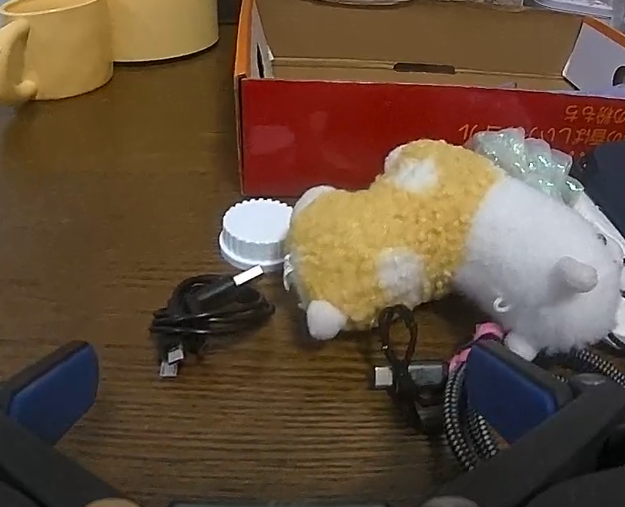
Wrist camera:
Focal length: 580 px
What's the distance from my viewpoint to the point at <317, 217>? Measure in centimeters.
Roughly 22.1 cm.
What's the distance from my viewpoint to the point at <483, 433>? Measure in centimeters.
Roughly 18.2 cm.
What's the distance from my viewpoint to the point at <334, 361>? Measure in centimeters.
Roughly 22.8 cm.
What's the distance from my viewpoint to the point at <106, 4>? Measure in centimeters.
Roughly 42.5 cm.
